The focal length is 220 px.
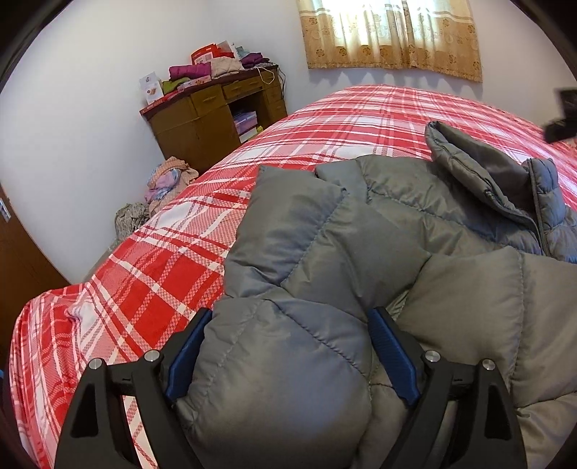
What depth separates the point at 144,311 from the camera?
132 mm

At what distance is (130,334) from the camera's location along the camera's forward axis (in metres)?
0.118

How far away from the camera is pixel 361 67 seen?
124.7 centimetres

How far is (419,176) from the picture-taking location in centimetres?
13.9

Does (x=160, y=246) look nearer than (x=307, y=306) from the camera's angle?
No

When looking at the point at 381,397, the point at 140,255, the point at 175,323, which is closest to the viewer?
the point at 381,397

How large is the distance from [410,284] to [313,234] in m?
0.058

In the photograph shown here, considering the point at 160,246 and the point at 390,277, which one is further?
the point at 160,246

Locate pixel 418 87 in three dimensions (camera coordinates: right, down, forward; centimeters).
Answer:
(96.0, -119.8, 114.7)

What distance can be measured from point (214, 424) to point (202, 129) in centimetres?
138.1

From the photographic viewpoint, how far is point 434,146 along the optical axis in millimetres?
147

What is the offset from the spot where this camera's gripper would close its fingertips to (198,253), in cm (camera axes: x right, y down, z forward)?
(-7.2, -2.9, 3.2)

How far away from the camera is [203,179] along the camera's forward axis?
0.294m

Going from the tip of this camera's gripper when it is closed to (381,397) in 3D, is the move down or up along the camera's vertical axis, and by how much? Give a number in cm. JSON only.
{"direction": "down", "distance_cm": 2.1}

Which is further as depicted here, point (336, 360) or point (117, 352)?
point (117, 352)

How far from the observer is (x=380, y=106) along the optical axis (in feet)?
1.423

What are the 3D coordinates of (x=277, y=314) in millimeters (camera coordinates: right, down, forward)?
(-6, 27, 83)

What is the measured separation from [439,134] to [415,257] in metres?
0.135

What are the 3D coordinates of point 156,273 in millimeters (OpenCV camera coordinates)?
(-111, 23, 157)

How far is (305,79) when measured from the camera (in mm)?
1518

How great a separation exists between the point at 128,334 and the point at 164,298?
0.041m

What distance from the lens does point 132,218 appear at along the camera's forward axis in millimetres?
1157

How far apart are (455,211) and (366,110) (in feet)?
1.361

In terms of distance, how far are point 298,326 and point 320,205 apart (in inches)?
2.41

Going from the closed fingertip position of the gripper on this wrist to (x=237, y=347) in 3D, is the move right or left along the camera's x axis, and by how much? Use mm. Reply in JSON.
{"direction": "left", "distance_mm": 20}

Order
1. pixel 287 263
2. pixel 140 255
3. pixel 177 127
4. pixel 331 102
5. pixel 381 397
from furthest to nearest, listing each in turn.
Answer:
pixel 177 127, pixel 331 102, pixel 140 255, pixel 287 263, pixel 381 397

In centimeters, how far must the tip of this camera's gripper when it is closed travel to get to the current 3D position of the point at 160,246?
13.9
